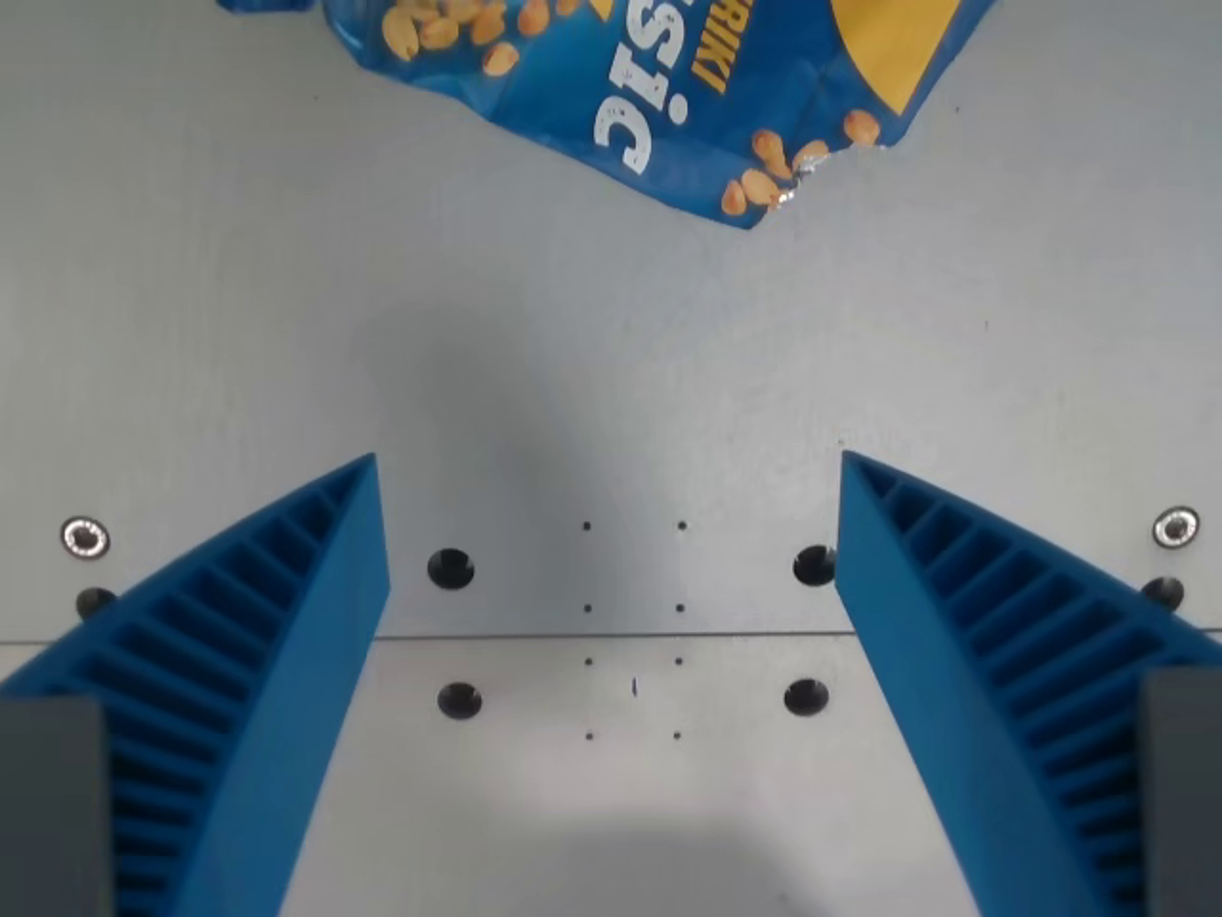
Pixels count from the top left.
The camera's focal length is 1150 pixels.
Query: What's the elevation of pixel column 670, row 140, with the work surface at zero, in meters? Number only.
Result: 0.022
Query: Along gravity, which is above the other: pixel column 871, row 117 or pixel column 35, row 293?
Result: pixel column 871, row 117
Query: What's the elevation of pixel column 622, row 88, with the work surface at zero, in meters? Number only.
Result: 0.016
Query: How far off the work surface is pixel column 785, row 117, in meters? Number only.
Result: 0.030
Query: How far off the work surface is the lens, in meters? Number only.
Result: 0.387
